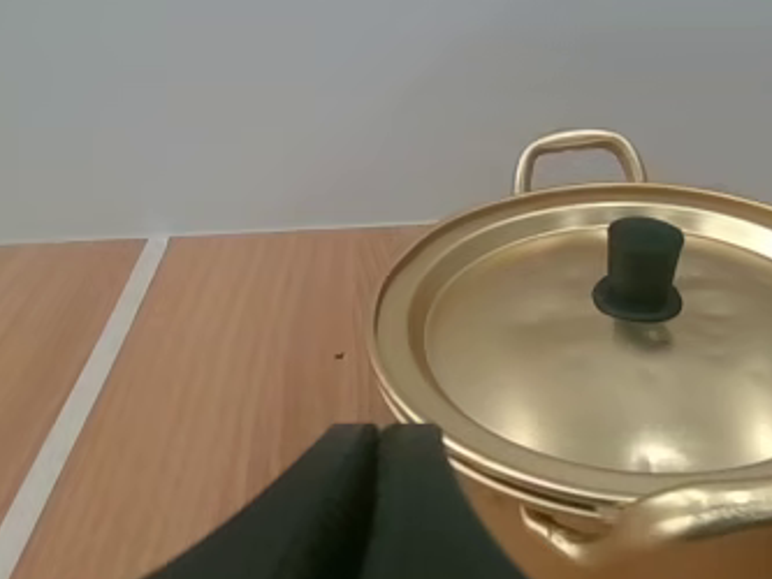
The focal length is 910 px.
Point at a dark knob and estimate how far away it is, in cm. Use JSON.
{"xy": [641, 295], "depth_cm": 26.8}
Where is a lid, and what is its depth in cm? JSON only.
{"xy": [627, 341], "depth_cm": 26.0}
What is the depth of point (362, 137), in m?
0.462
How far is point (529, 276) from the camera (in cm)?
30.2
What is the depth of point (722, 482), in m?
0.191
